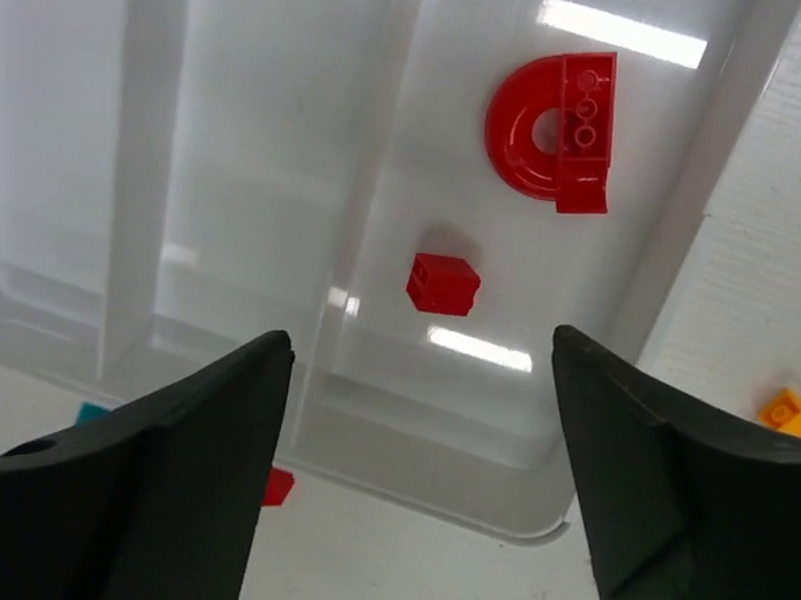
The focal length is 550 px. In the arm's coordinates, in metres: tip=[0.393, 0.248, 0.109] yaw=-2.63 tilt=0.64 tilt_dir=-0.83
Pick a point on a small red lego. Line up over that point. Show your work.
Small red lego: pixel (442, 286)
Spot straight below the gripper: (449, 287)
Offset right in the image ≈ -0.002 m
Offset up in the image ≈ 0.000 m
Image right, in the arm's axes = (cos(yaw), sin(yaw)) = (cos(-2.63), sin(-2.63)) = (-0.872, -0.490)
Image up, in the arm's axes = (-sin(yaw), cos(yaw)) = (0.490, -0.872)
Move = offset right · image right + offset up · image up = -0.002 · (-0.872, -0.490) + 0.000 · (0.490, -0.872) = (0.002, 0.001) m
New position = tip + move = (0.393, 0.248) + (0.002, 0.001) = (0.395, 0.249) m
Distance to move = √(0.002² + 0.001²) = 0.002 m
Lined up before the move (within 0.02 m)? 0.002 < 0.02, so yes
